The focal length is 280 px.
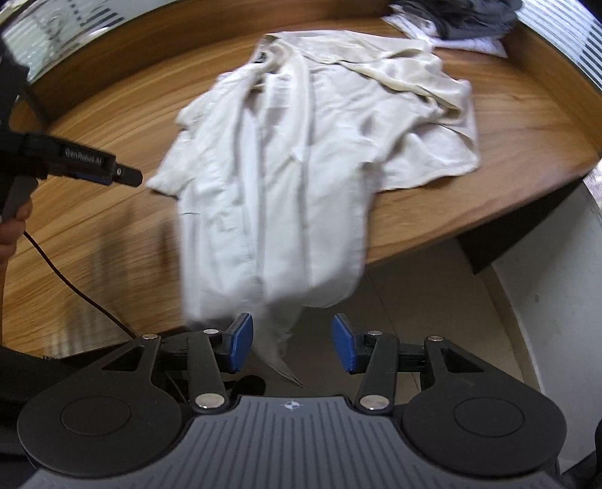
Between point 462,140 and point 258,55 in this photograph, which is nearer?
point 462,140

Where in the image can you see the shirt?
[301,158]

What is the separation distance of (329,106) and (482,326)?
98.7 cm

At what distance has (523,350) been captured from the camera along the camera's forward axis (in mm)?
784

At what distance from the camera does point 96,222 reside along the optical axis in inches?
11.03

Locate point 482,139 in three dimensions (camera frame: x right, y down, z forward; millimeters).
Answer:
(243, -164, 299)

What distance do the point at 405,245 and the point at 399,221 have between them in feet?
0.08

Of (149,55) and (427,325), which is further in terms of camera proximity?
(427,325)

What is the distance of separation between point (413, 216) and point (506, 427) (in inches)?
9.76

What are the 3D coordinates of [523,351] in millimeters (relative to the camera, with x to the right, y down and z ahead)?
(845, 356, 786)

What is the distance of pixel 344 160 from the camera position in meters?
0.27

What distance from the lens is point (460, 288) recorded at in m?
0.96

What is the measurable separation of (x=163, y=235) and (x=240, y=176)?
3.99 inches

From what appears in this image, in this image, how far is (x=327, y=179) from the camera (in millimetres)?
265

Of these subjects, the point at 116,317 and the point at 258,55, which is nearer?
the point at 116,317

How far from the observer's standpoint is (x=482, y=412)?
0.05 m

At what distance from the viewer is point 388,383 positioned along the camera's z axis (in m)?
0.06

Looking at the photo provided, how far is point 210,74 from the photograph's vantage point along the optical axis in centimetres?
37.7

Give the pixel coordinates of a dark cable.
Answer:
(73, 288)
